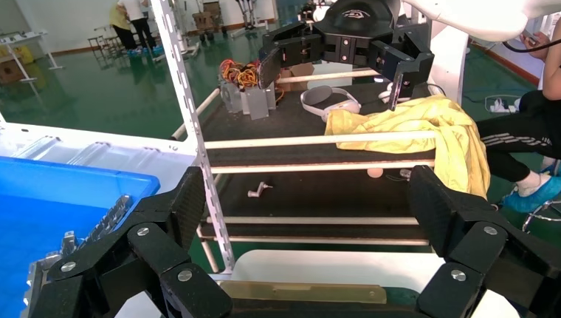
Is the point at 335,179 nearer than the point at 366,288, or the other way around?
the point at 366,288

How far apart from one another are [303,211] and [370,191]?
0.360 meters

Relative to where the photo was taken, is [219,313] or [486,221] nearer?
[219,313]

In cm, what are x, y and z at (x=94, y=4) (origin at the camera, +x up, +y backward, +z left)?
(292.1, -611.7, 353.1)

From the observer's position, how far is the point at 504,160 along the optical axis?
1688mm

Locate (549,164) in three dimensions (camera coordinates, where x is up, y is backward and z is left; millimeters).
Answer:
(-32, -1786, -1539)

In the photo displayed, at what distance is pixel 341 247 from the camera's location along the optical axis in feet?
4.446

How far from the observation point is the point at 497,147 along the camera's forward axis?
161.9 cm

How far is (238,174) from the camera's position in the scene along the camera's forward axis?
5.655ft

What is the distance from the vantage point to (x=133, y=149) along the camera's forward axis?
2.441 feet

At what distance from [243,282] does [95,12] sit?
23.548 ft

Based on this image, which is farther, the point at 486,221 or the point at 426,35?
the point at 426,35

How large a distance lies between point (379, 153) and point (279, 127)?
1.622 ft

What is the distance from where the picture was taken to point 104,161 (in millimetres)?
709

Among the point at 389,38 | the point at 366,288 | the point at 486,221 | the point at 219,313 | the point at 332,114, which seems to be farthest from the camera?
the point at 332,114

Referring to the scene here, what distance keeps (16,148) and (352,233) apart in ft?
3.755

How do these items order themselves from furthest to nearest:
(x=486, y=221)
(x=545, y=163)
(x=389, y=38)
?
(x=545, y=163)
(x=389, y=38)
(x=486, y=221)

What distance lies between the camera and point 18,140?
0.788 meters

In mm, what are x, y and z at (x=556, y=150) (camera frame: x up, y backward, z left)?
(40, -1466, -1294)

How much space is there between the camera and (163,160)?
2.299 feet

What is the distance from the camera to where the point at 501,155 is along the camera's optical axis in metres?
1.680

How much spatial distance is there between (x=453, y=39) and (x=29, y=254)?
2281mm

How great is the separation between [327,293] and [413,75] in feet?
1.620
